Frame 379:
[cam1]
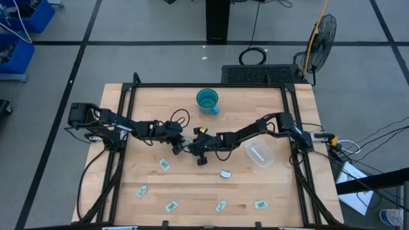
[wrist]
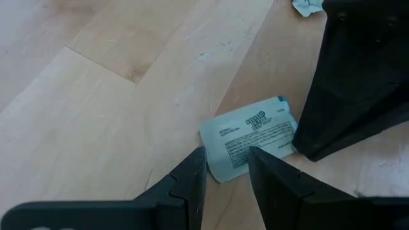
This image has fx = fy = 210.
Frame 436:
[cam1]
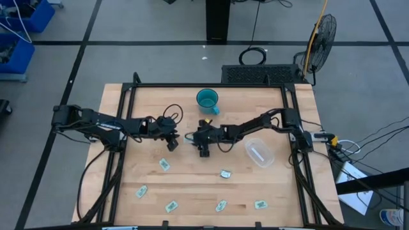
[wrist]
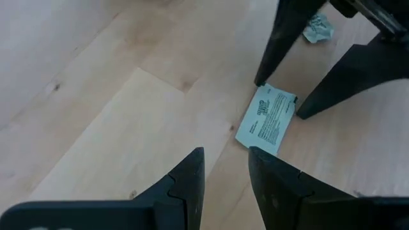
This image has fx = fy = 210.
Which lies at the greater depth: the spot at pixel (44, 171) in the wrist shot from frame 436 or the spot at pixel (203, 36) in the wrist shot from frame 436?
The spot at pixel (203, 36) in the wrist shot from frame 436

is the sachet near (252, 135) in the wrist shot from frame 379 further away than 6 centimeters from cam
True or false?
True

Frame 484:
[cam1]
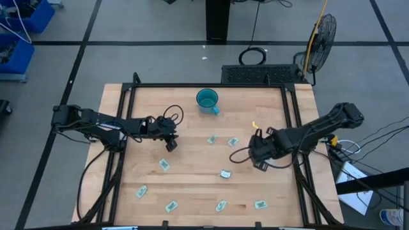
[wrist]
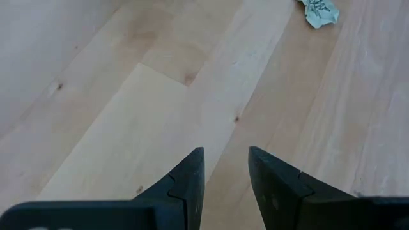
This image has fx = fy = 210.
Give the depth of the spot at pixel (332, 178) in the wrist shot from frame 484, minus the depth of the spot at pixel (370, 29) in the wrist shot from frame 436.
-6.5 centimeters

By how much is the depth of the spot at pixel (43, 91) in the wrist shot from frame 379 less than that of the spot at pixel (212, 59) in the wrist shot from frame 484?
8.0 centimeters

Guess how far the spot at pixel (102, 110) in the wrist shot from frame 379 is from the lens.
9.6 centimeters

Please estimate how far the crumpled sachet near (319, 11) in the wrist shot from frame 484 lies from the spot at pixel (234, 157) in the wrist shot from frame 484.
16.3 centimeters

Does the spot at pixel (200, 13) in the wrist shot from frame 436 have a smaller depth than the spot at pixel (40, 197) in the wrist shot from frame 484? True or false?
False

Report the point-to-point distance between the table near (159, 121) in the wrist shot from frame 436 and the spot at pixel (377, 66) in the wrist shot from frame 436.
15.6 centimeters

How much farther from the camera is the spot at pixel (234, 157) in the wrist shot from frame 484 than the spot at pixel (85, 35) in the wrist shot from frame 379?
4.6 centimeters

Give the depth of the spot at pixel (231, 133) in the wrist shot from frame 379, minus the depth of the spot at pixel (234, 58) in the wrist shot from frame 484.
-7.0 centimeters

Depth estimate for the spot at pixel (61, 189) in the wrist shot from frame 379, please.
8.6 centimeters

